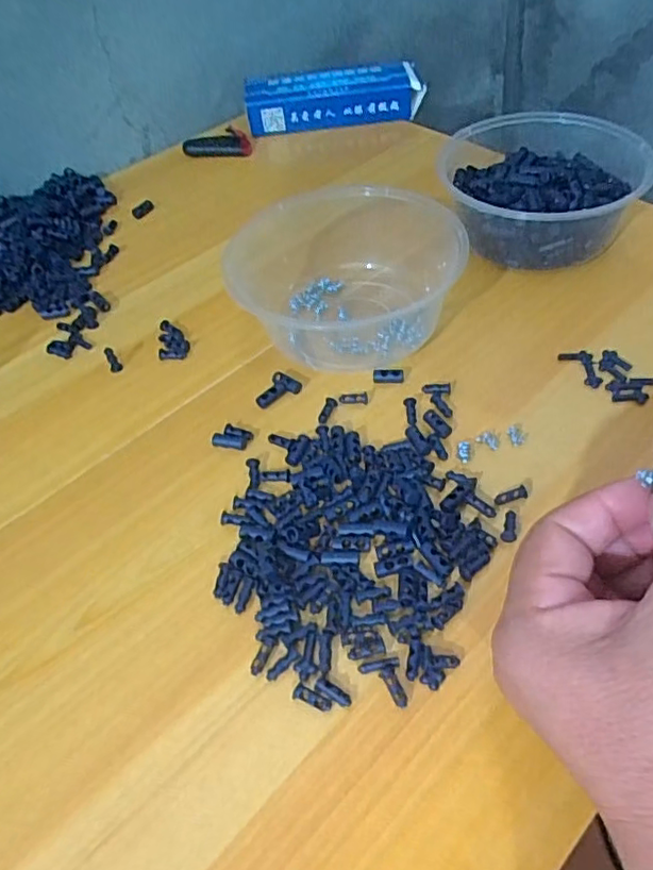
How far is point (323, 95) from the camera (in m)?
0.567
